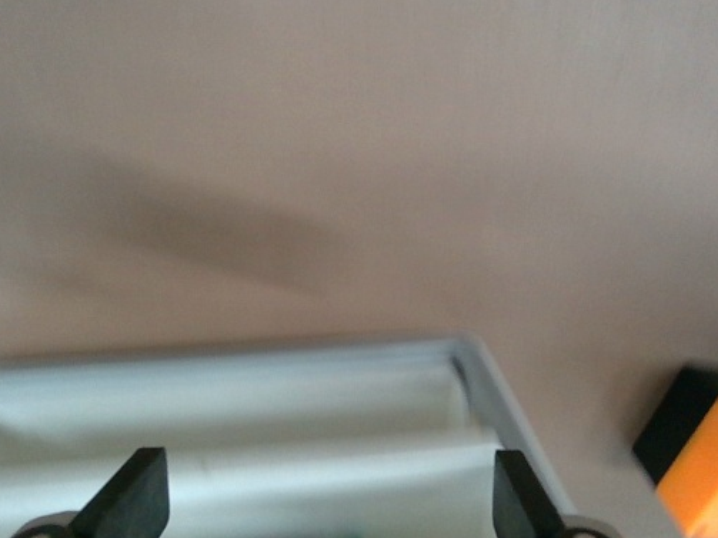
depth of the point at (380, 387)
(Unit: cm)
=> 28.6
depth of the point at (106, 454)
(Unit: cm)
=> 28.7
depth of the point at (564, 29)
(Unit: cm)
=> 23.8
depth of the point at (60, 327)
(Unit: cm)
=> 28.6
